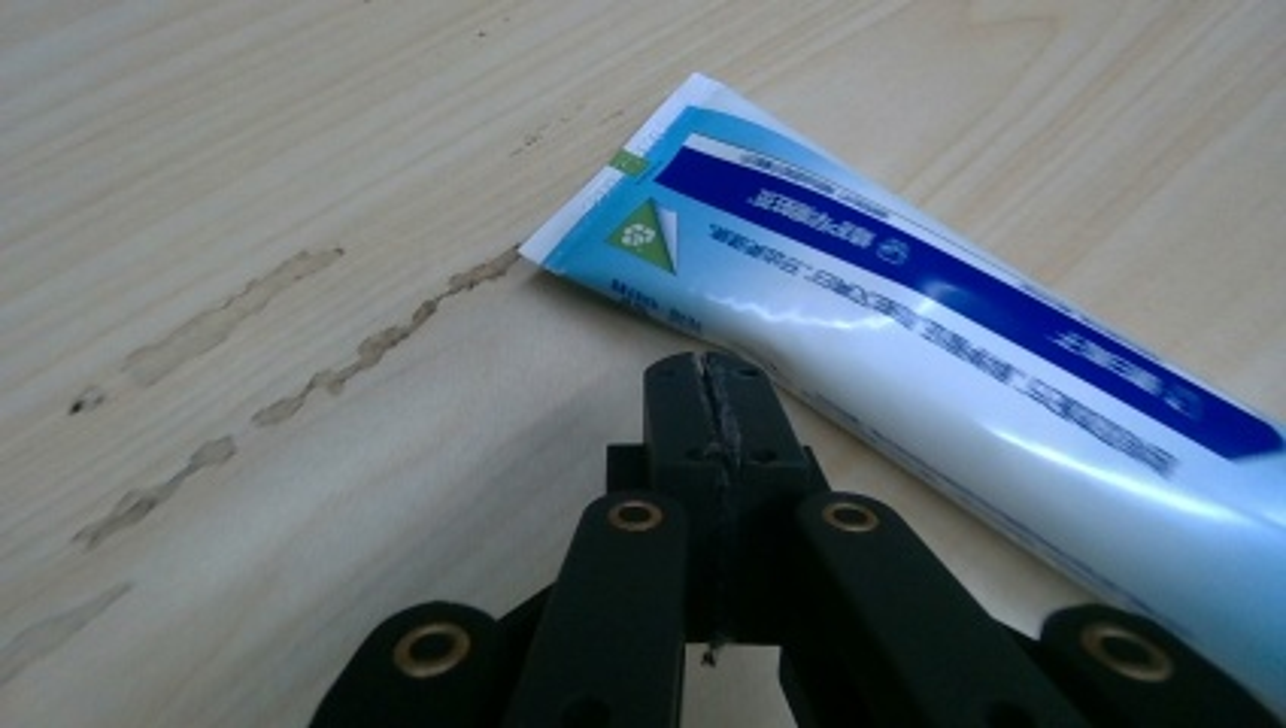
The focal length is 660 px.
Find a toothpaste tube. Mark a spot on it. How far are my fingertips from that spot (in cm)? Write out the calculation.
Where the fingertips would meet: pixel (699, 408), depth ≈ 11.4 cm
Toothpaste tube: pixel (911, 326), depth ≈ 11.8 cm
Forward = object depth - fingertip depth = 11.8 - 11.4 = 0.4 cm
Right of the fingertips ≈ 3.9 cm
Down from the fingertips ≈ -1.4 cm
Straight-line distance = sqrt(forward^2 + right^2 + down^2) = sqrt(0.4^2 + 3.9^2 + (-1.4)^2) = 4.2 cm
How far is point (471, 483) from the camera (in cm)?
12.0
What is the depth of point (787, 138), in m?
0.141
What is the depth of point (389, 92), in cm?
15.1
